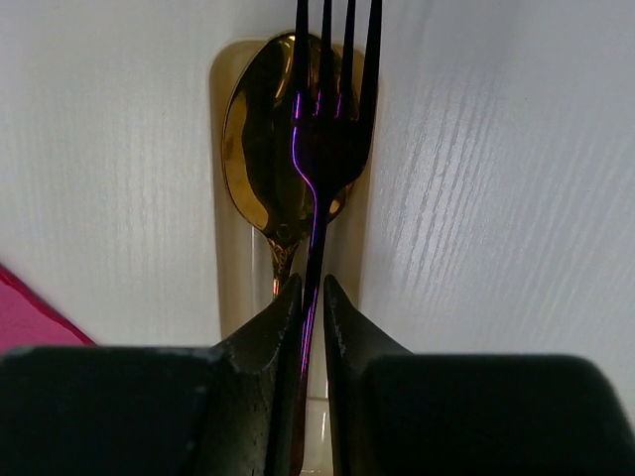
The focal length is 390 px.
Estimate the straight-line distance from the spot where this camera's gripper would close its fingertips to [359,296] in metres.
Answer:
0.020

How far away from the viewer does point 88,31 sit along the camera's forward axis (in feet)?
0.398

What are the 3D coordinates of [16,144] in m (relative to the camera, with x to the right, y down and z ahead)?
(-0.108, -0.033, 0.137)

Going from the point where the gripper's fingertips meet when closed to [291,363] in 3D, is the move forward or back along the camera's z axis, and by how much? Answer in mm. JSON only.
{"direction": "back", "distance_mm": 56}

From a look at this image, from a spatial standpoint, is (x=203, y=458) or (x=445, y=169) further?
(x=445, y=169)

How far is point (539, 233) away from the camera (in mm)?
140

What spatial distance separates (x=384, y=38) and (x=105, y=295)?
14.5 centimetres

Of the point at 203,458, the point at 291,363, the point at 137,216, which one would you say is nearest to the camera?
the point at 203,458

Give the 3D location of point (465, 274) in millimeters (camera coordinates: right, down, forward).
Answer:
(56, 14, 148)

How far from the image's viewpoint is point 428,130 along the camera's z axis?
12.8cm

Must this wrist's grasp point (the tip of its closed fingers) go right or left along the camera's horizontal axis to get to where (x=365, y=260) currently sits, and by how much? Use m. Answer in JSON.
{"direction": "right", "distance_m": 0.021}

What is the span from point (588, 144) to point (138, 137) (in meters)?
0.152

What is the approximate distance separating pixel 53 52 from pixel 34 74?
0.011 meters

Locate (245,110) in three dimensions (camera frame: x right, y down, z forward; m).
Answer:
(-0.023, -0.039, 0.120)

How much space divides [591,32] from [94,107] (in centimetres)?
15.9

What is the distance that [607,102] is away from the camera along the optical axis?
0.397 ft

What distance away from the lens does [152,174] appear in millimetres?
139

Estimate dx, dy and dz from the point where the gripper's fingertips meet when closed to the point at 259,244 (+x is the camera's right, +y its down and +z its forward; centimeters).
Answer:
(-2.0, -1.5, -0.3)

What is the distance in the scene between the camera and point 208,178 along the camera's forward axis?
5.45 inches

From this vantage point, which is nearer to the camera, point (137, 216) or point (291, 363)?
point (291, 363)

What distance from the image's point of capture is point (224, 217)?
14.4cm

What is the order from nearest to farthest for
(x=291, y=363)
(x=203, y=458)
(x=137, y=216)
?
(x=203, y=458) → (x=291, y=363) → (x=137, y=216)

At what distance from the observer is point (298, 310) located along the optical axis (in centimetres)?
11.4

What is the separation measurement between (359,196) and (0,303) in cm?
15.9

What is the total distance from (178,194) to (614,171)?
15.2 cm

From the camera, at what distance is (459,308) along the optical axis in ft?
0.507

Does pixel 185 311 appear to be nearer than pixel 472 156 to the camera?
No
